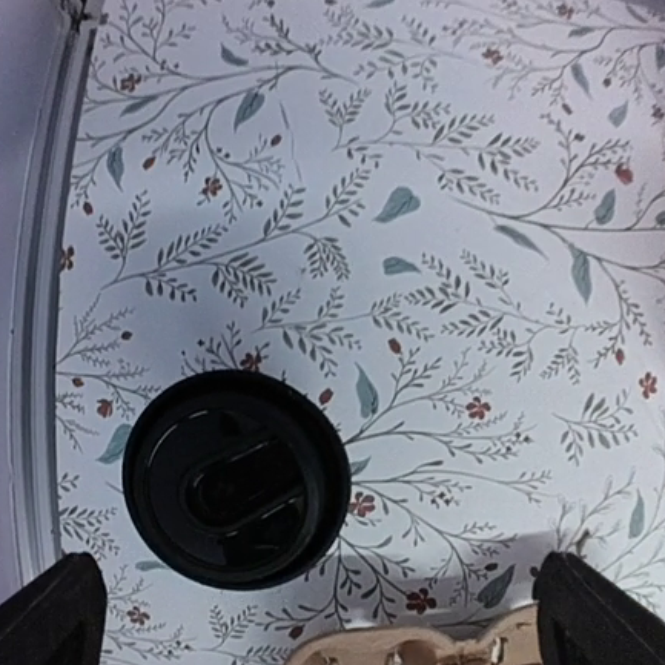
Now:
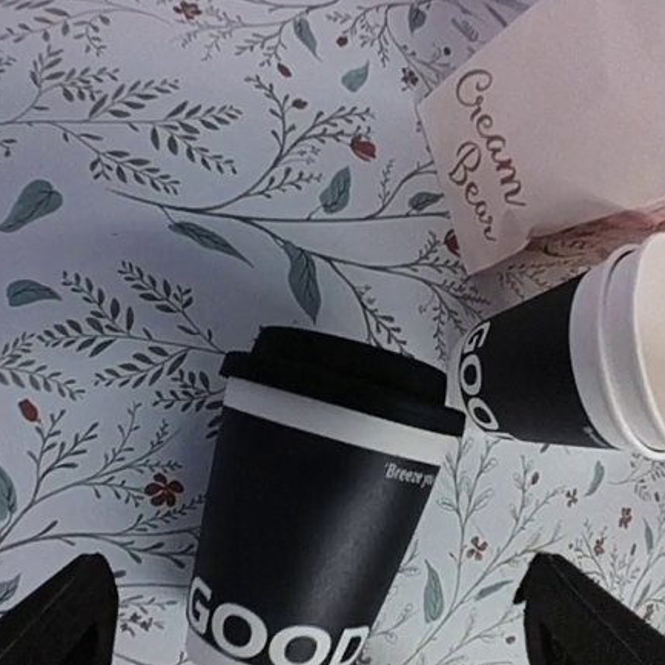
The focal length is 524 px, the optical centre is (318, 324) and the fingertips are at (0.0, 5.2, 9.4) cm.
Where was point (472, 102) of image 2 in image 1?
out of view
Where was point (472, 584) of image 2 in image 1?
out of view
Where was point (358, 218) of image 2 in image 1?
[620, 229]
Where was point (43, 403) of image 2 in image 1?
[405, 341]
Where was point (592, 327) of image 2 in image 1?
out of view
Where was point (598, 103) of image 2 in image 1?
out of view
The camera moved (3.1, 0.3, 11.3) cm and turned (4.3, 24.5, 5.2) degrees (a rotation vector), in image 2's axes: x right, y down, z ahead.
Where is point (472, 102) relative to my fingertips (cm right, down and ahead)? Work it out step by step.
Match in image 1: out of view, so can't triangulate
Depth: about 25.5 cm
Right of the camera: about 8.2 cm
Down from the camera: about -11.9 cm
Offset = (right, down, depth) - fingertips = (8.2, -11.9, 25.5) - (0.0, 5.2, 9.4) = (8.2, -17.1, 16.1) cm
Between the fingers? no
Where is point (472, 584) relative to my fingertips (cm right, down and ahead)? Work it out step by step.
Match in image 1: out of view, so can't triangulate
Depth: about 25.0 cm
Right of the camera: about 8.3 cm
Down from the camera: about 14.0 cm
Offset = (right, down, depth) - fingertips = (8.3, 14.0, 25.0) - (0.0, 5.2, 9.4) = (8.3, 8.8, 15.6) cm
Between the fingers? no
